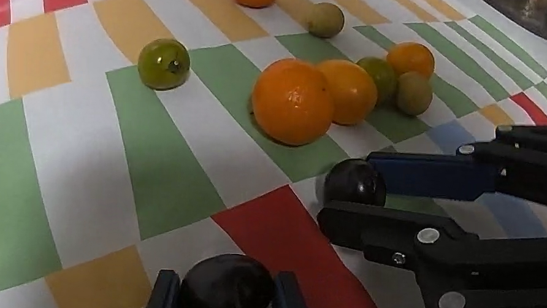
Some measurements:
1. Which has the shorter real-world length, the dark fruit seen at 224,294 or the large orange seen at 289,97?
the dark fruit
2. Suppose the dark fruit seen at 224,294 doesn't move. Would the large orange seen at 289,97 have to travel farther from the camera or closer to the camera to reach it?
closer
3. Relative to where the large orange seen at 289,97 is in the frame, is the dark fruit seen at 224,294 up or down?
down
